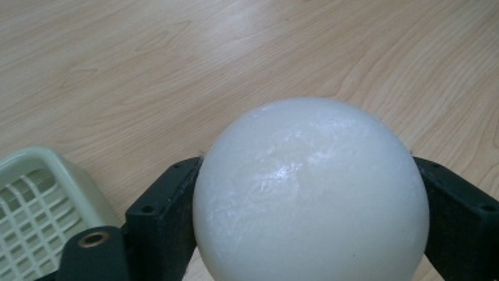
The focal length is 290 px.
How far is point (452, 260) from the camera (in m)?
0.07
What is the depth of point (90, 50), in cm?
26.1
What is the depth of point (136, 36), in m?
0.27
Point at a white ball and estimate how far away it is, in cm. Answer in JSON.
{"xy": [310, 206], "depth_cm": 6.7}
